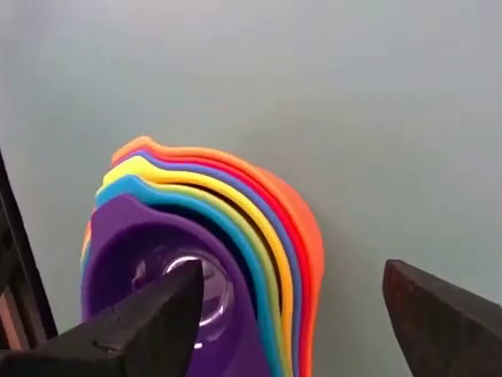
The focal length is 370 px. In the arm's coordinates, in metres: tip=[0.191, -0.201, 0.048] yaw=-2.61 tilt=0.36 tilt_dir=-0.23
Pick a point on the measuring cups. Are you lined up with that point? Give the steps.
Measuring cups: at (225, 310)
Spot straight below the gripper: (295, 275)
Error right in the picture ~ -0.022 m
Error up in the picture ~ -0.012 m
Picture right, in the arm's axes = (cos(yaw), sin(yaw)) = (cos(-2.61), sin(-2.61)) = (-0.862, -0.507)
Picture up, in the arm's axes = (-sin(yaw), cos(yaw)) = (0.507, -0.862)
Move = error right * picture right + error up * picture up = -0.022 * (-0.862, -0.507) + (-0.012) * (0.507, -0.862) = (0.013, 0.021) m
Goal = tip + move = (0.191, -0.201) + (0.013, 0.021) = (0.204, -0.180) m
Length of the move = sqrt(0.013**2 + 0.021**2) = 0.025 m
Lined up (within 0.02 m)? 0.025 >= 0.02, so no
